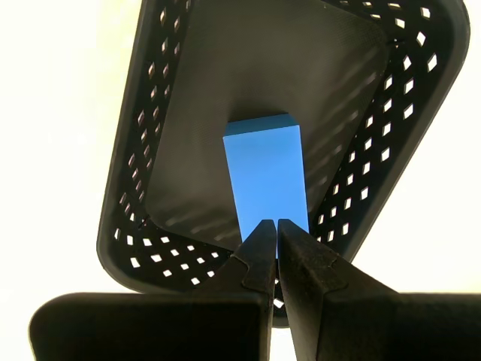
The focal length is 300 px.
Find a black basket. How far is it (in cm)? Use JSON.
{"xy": [381, 62], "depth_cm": 17.8}
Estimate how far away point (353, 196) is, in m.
0.17
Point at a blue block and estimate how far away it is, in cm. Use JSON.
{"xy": [263, 147], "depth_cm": 15.3}
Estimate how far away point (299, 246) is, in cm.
7.9
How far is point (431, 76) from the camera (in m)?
0.14
